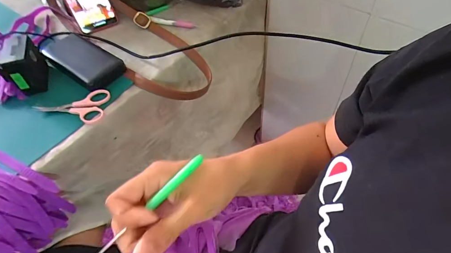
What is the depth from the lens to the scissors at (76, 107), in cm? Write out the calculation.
Edges: (37, 110), (109, 91)
Real size parallel to the image plane: about 11.5 cm
Apparent size = sqrt((109 - 37)^2 + (110 - 91)^2) = 74 px
Focal length: about 280 px
Depth = focal length * real size / apparent size = 280 * 11.5 / 74 = 43.5 cm
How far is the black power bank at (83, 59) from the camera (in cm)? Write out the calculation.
Edges: (44, 40), (112, 82)
Real size parallel to the image plane: about 14.2 cm
Apparent size = sqrt((112 - 44)^2 + (82 - 40)^2) = 80 px
Depth = focal length * real size / apparent size = 280 * 14.2 / 80 = 49.7 cm
